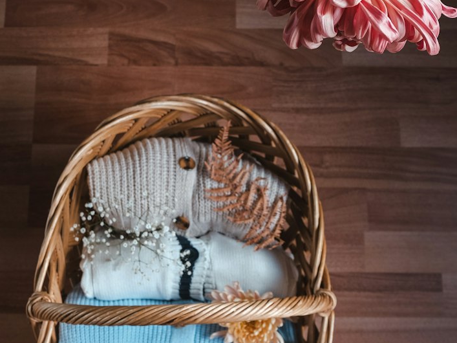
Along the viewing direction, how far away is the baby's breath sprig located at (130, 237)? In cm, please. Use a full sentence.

The baby's breath sprig located at (130, 237) sits 107.4 centimeters from the camera.

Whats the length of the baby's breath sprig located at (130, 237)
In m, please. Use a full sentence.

The object referred to as the baby's breath sprig located at (130, 237) is roughly 0.133 meters long.

